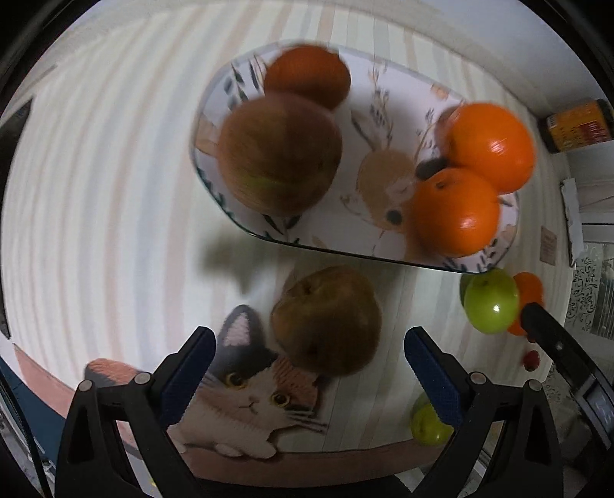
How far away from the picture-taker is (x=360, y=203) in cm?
15.5

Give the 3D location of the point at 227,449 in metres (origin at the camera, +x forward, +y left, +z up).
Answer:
(0.164, 0.078, -0.184)

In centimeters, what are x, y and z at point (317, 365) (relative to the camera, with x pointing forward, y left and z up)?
(10.6, -0.5, -5.1)

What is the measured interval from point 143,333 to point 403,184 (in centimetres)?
23.3

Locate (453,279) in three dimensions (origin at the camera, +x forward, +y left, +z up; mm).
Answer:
(178, -127, -17)

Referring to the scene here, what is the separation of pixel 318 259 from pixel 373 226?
0.044 metres

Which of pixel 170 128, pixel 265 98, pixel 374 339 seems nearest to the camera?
pixel 265 98

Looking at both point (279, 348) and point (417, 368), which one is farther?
point (279, 348)

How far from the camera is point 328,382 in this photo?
0.170 meters

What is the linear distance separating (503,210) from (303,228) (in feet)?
0.618

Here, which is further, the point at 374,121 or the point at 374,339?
the point at 374,121

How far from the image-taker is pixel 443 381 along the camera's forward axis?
0.067m

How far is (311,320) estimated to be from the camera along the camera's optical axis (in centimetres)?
10.6

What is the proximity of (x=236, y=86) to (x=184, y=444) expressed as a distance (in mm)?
321

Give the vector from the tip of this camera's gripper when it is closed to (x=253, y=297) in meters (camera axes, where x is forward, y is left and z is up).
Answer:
(0.028, 0.038, 0.009)

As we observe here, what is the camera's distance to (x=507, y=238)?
155 mm

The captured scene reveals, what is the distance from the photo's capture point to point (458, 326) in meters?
0.183

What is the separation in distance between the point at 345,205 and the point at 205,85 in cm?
15.5

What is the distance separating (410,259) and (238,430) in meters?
0.201

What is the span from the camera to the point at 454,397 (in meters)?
0.057

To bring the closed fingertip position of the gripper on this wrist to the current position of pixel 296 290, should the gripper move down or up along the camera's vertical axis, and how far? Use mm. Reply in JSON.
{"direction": "up", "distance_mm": 19}

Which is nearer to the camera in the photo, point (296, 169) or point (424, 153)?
point (296, 169)

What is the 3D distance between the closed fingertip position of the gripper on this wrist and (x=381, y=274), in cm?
7.0

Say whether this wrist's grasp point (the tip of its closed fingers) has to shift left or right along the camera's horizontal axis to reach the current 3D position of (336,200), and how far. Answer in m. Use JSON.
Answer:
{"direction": "right", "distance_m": 0.019}

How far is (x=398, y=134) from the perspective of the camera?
156 mm

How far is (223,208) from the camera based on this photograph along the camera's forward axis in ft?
0.408

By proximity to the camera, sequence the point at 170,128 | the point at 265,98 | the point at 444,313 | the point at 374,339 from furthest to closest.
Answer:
the point at 444,313, the point at 170,128, the point at 374,339, the point at 265,98
